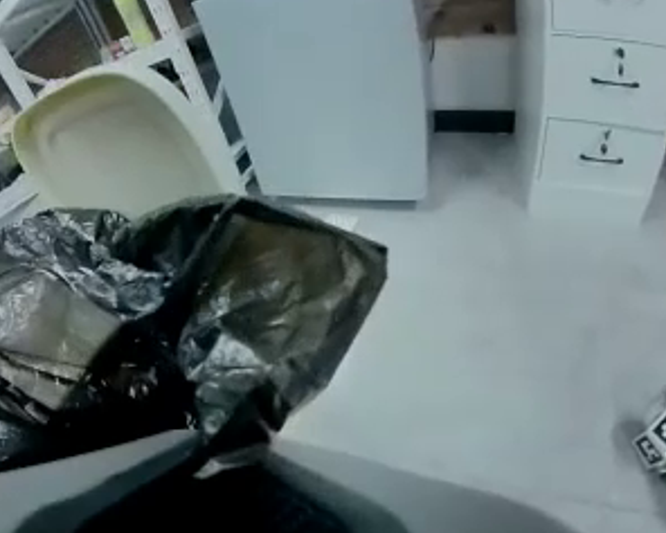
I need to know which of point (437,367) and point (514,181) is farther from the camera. point (514,181)
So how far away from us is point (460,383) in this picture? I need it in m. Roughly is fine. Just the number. 0.64
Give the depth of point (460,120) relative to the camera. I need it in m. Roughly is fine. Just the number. 1.33
